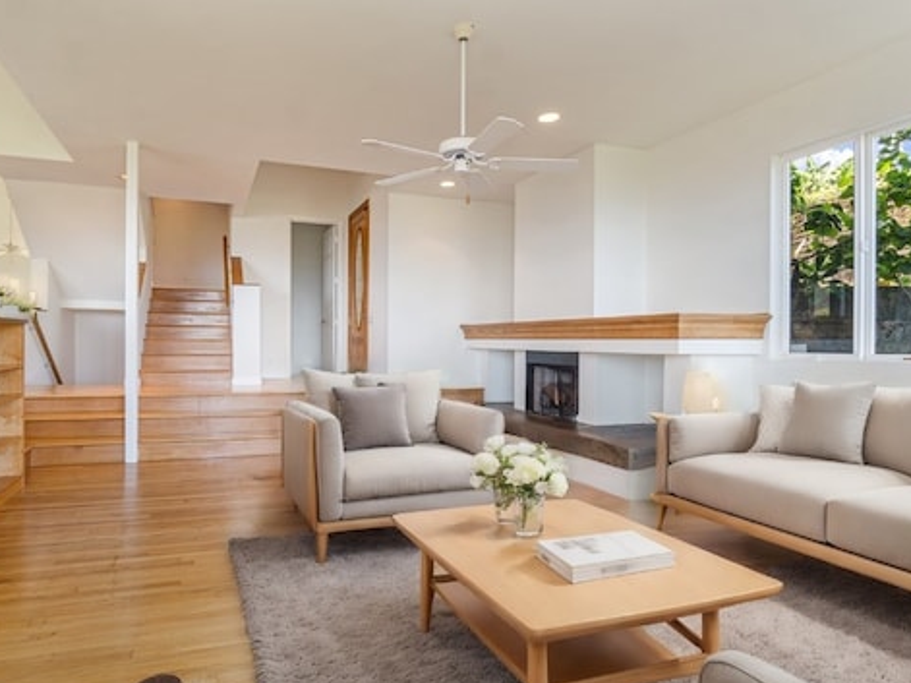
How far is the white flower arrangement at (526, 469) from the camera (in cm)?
199.7
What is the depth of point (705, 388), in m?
3.834
